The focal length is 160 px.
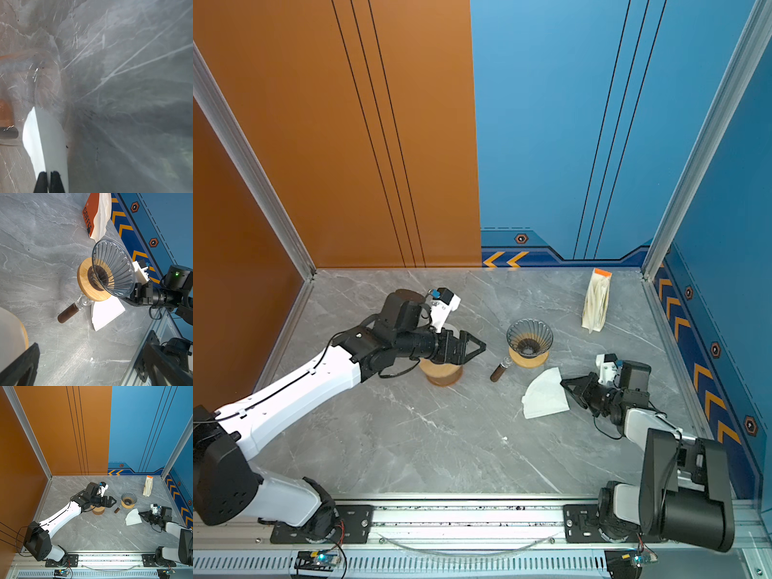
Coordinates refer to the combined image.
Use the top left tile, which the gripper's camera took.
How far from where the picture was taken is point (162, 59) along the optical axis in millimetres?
110

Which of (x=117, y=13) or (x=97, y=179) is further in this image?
(x=97, y=179)

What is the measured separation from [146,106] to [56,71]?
0.356 ft

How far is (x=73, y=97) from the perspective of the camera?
0.553 feet

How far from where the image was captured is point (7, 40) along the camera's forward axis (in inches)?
12.21

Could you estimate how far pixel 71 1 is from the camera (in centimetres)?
15.9

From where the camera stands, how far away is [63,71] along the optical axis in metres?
0.173

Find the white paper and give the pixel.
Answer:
[50, 143]

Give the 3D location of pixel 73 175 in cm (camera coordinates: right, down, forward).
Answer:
(-2.7, 8.3, 17.8)

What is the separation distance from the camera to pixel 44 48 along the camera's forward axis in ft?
0.665

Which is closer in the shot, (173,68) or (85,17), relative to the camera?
(173,68)

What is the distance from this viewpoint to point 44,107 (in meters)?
0.212

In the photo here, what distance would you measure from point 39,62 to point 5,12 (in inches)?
8.33

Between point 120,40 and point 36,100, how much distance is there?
15.7 centimetres

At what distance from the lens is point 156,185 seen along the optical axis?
0.389 ft

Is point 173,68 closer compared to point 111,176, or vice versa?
point 173,68

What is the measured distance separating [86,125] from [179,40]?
0.096m

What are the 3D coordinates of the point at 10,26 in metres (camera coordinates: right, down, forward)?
(-0.185, -0.143, 0.296)
